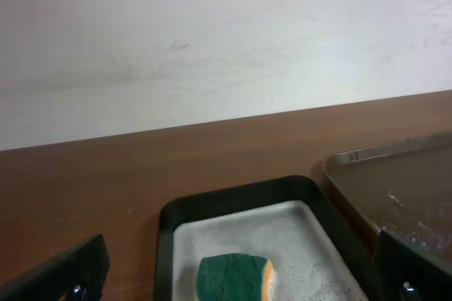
The sponge is located 158 millimeters from the end effector's fingertips.
Relative to my fingers, the wet tray near column 423, row 185 is on my right.
The remaining forward travel before the fingers are even with the wet tray near column 423, row 185 is 241 millimeters.
